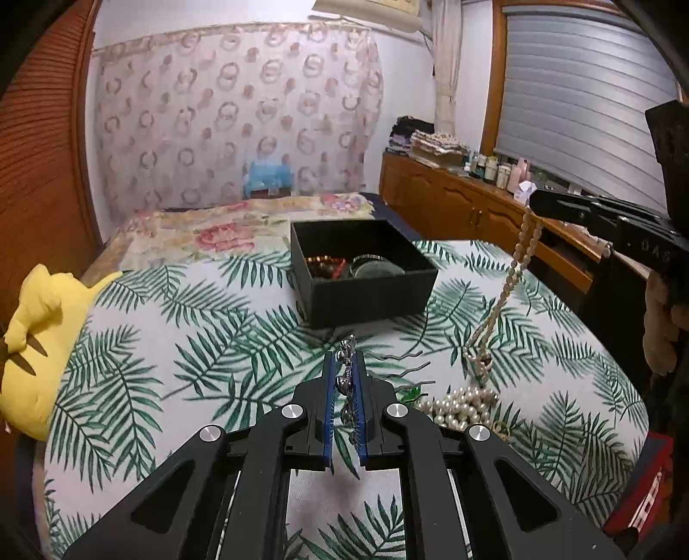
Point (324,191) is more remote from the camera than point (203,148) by 0.55 m.
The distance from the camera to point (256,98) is 1.48 m.
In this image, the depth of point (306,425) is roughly 0.08 m.
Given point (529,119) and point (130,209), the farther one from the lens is point (130,209).
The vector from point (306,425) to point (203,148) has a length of 2.11 m.
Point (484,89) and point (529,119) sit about 0.45 m from each other.
